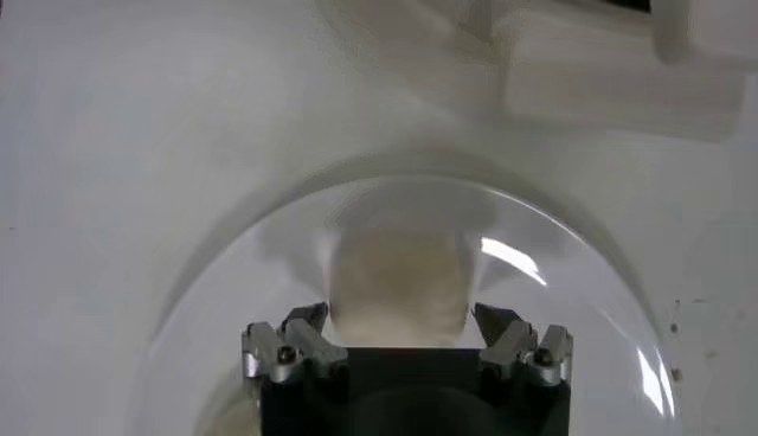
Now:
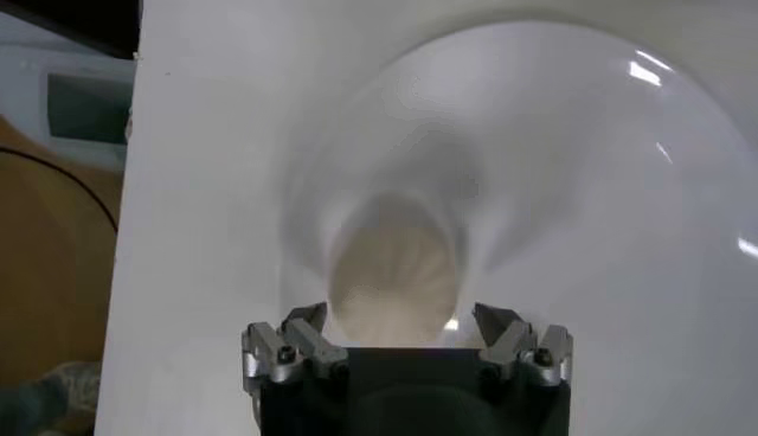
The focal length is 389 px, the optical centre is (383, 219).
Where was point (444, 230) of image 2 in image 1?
hidden
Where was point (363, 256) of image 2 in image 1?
[233, 420]
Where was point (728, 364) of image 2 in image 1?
out of view
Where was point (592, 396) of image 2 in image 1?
out of view
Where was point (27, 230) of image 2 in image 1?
out of view
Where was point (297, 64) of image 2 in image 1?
[157, 212]
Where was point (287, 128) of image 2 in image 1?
[146, 282]
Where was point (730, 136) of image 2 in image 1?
[604, 287]
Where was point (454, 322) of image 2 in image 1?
out of view
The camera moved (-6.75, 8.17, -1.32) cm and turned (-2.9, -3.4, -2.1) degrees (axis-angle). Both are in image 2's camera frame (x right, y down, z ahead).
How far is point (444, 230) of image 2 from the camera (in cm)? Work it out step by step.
Match in image 1: hidden, so can't triangulate
Depth by eye: about 25.6 cm
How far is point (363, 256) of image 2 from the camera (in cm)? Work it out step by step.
Match in image 1: (233, 420)
Lens distortion: small
Corrected for the turn = (233, 420) rotated by (2.9, 3.4, 2.1) degrees = (256, 387)
Disparity in y = 387 - 256 = 131 px
Pixels from centre = 387 - 219 = 168 px
Depth = (focal length * move down - pixels from centre * move ahead) / disparity = (389 * 8.17 - 168 * (-1.32)) / 131 = (3178.13 - (-221.76)) / 131 = 3399.89 / 131 = 26.0 cm
